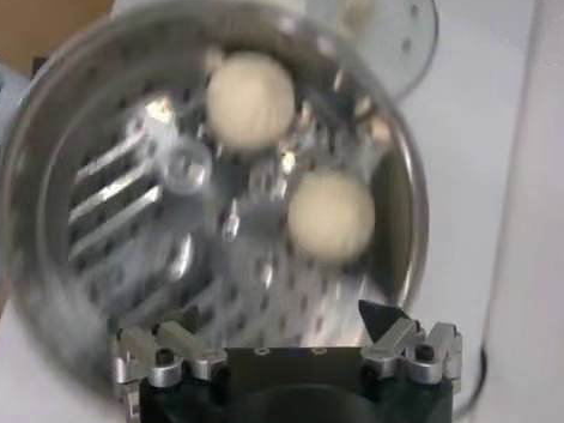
farthest of the point at (537, 412) and the steamer near (46, 197)	the point at (537, 412)
farther item, the point at (77, 193) vs the point at (499, 284)	the point at (499, 284)
camera-to-point at (422, 312) distance	530 mm
line length the steamer near (46, 197) to the point at (77, 193)	22 mm
the point at (247, 74) camera depth	311 mm
the point at (165, 339) camera depth	168 mm
measured depth of the point at (522, 380)	482 mm
